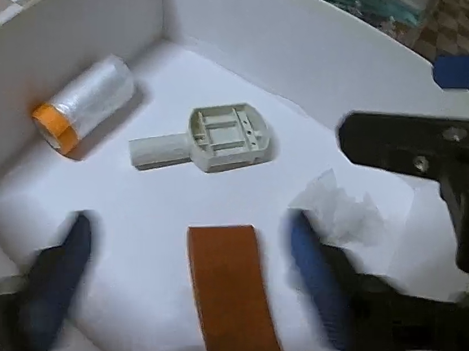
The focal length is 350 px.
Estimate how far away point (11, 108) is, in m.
0.23
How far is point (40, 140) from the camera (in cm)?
27.0
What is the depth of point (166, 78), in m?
0.32
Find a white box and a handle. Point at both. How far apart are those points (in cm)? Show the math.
White box: at (206, 30), depth ~ 30.6 cm
Handle: at (165, 149), depth ~ 25.8 cm
Gap across the image ~ 11.0 cm
Depth gap = 30.6 - 25.8 = 4.8 cm
Distance = sqrt(gap across the image**2 + depth gap**2) = sqrt(11.0**2 + 4.8**2) = 12.0 cm
